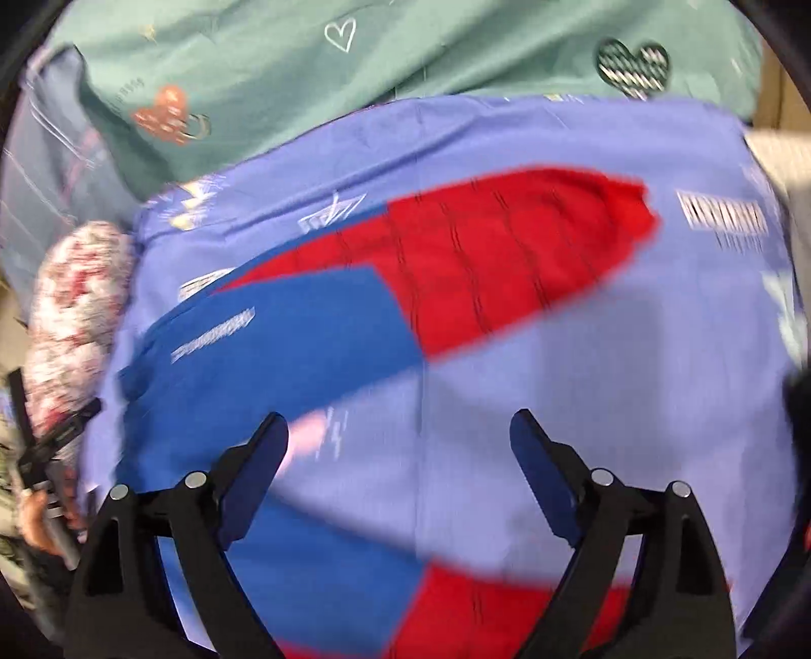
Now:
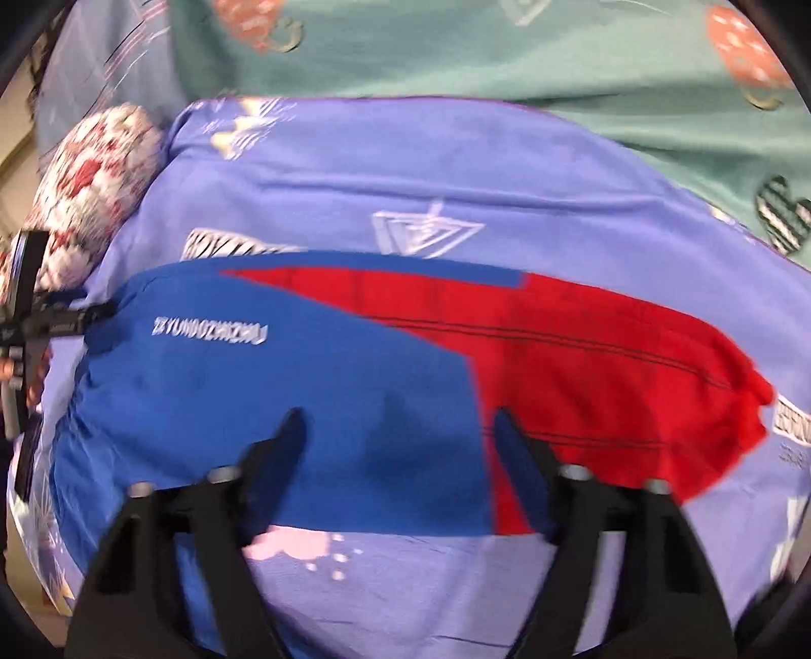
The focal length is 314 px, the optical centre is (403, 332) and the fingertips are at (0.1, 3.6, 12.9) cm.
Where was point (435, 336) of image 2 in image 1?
[349, 261]
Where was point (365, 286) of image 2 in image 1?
[300, 255]
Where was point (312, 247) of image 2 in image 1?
[264, 252]
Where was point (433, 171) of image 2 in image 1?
[330, 174]
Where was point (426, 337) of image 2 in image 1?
[344, 264]
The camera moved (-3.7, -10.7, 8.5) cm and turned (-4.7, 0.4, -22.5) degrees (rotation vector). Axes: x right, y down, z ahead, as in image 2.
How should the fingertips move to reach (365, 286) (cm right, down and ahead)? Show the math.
Match in image 1: (300, 255)
Lens distortion: too large to triangulate
Estimated depth ≈ 20.1 cm
Right of the camera = (x - centre x) · depth / focal length = (365 - 403) · 20.1 / 314 = -2.4 cm
Down from the camera = (y - centre y) · depth / focal length = (286 - 332) · 20.1 / 314 = -2.9 cm
Offset = (right, down, depth) - fingertips = (-2.4, -2.9, 20.1) - (0.1, 3.6, 12.9) = (-2.5, -6.5, 7.2) cm
Between the fingers? no
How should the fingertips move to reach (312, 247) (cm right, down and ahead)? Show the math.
Match in image 1: (264, 252)
Lens distortion: too large to triangulate
Estimated depth ≈ 24.3 cm
Right of the camera ≈ -7.4 cm
Down from the camera ≈ -7.0 cm
Offset = (right, down, depth) - fingertips = (-7.4, -7.0, 24.3) - (0.1, 3.6, 12.9) = (-7.5, -10.6, 11.4) cm
Between the fingers? no
